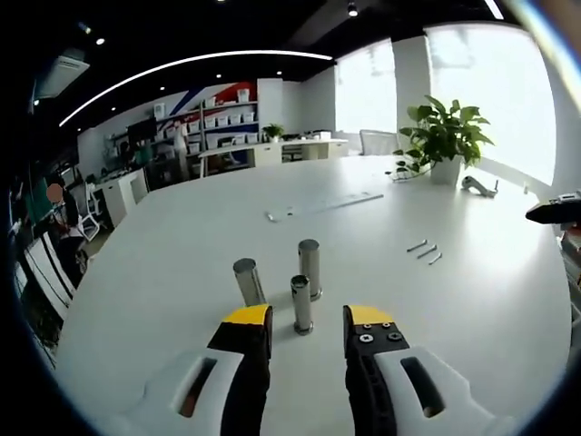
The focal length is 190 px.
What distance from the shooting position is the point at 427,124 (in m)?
0.591

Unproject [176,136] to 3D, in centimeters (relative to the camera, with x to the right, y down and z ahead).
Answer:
(-323.0, -219.0, 378.0)

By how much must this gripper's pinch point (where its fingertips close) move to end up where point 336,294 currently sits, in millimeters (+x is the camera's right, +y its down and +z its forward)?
(32, 19, 80)

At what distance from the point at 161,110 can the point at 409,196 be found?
5718mm

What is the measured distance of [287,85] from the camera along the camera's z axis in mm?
4567

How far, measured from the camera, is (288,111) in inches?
191.87

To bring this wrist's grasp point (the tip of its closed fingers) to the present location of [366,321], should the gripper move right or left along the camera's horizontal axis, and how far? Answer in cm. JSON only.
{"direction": "right", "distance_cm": 2.8}

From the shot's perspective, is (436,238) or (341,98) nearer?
(436,238)

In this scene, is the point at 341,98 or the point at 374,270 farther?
the point at 341,98

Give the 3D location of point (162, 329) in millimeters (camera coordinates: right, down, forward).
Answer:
(-149, 113, 140)

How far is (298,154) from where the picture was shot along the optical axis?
423.8cm

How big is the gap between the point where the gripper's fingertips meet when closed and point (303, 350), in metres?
0.055

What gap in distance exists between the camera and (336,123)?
3.987 m

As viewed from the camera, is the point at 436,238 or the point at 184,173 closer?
the point at 436,238

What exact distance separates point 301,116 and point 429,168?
17.533 feet

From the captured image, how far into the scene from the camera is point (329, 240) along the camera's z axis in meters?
0.295

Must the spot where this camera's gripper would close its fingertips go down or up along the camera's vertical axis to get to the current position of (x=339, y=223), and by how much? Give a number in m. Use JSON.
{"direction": "up", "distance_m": 0.056}

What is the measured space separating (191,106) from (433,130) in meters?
5.642

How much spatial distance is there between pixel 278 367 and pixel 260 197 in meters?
0.419

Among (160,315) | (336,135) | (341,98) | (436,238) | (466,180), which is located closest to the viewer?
(160,315)

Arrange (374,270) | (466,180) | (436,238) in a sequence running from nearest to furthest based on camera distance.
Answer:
(374,270) → (436,238) → (466,180)

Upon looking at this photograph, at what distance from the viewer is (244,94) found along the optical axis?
13.632 ft

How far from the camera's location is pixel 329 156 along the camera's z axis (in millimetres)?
3132

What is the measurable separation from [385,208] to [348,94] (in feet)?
13.342

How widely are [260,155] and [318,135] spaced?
1480mm

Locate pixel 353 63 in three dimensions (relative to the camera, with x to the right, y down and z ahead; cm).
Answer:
(104.1, -328.4, 285.6)

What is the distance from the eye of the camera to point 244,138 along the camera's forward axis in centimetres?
457.5
